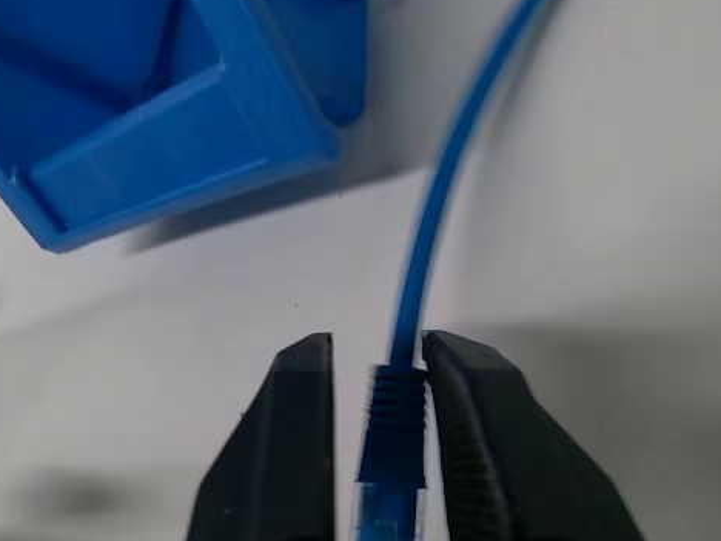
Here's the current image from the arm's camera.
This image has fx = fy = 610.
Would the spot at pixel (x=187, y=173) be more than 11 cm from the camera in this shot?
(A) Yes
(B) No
A
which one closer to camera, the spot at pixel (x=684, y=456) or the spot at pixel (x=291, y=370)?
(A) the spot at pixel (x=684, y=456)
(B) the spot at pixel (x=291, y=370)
B
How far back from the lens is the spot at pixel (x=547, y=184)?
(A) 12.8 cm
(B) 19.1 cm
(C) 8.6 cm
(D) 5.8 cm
A
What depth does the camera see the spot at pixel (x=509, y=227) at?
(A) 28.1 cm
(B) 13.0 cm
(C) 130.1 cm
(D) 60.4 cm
B
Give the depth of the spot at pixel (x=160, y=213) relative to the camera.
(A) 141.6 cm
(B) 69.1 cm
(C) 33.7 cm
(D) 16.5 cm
D
